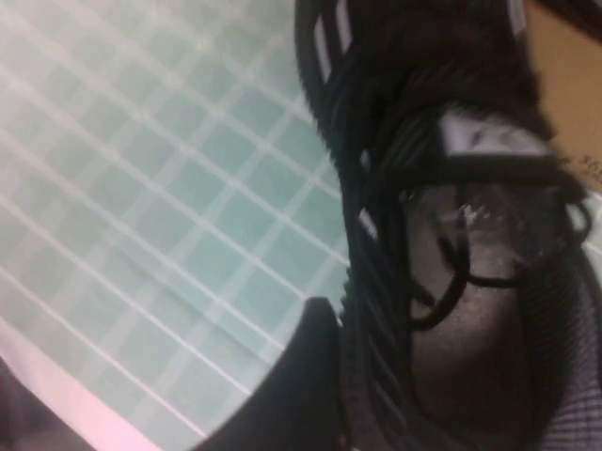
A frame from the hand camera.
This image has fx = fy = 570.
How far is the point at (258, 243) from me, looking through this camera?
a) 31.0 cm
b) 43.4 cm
b)
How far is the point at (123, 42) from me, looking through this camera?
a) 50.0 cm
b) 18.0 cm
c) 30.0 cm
a)
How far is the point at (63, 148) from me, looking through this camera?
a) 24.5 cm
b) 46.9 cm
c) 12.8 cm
b)
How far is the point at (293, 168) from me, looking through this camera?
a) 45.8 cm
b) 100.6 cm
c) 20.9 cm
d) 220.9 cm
a)
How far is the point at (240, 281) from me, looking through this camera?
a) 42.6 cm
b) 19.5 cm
a)
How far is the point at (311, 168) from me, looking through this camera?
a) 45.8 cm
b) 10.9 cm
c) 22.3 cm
a)
